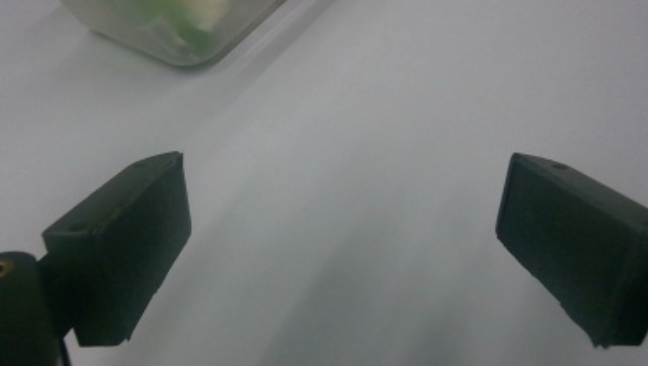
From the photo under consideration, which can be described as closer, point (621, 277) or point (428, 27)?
point (621, 277)

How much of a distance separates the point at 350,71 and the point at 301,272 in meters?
0.111

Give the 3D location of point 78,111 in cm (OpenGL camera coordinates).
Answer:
(-14.4, 4.2, -21.0)

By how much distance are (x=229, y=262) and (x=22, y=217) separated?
0.112 meters

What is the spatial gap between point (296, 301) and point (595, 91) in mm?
159

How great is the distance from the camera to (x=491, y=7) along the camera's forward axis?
20.6 cm

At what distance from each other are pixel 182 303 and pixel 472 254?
4.27 inches

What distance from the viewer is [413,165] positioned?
0.155m

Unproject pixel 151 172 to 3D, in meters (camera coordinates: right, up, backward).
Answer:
(-0.041, 0.003, -0.086)

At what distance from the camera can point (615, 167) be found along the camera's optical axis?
14.2 cm

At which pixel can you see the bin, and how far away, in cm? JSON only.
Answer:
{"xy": [173, 22], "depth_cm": 18.3}

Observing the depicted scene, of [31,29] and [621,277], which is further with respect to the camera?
[31,29]

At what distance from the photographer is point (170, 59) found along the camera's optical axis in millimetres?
204

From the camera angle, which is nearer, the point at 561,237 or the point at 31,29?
the point at 561,237

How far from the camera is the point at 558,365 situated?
0.109m

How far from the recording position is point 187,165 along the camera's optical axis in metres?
0.174

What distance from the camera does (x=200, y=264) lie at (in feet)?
0.472

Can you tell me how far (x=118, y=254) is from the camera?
0.068 metres
